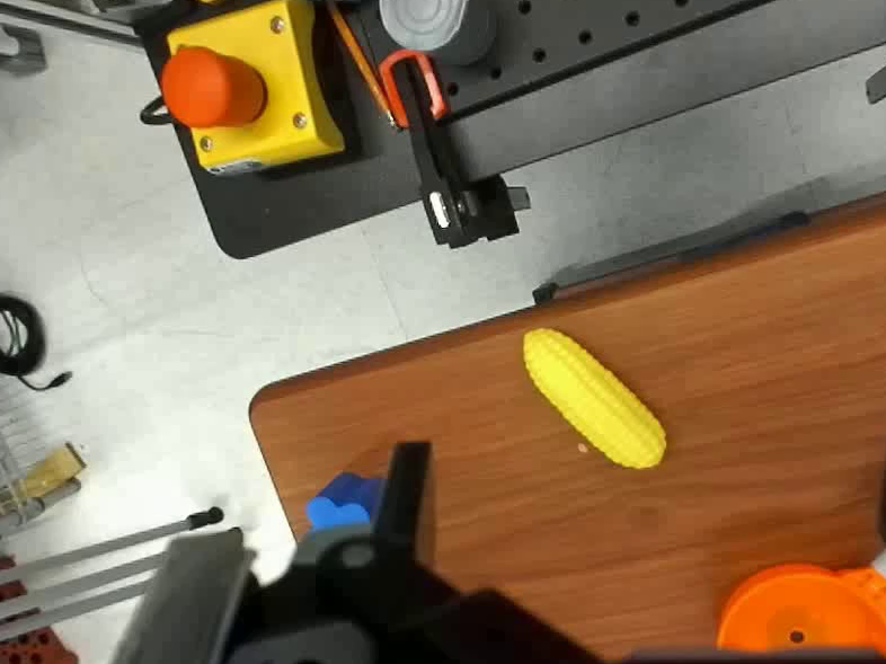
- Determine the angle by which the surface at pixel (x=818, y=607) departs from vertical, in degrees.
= 83
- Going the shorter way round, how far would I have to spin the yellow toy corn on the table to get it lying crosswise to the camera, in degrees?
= 42
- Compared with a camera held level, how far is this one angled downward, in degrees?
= 69
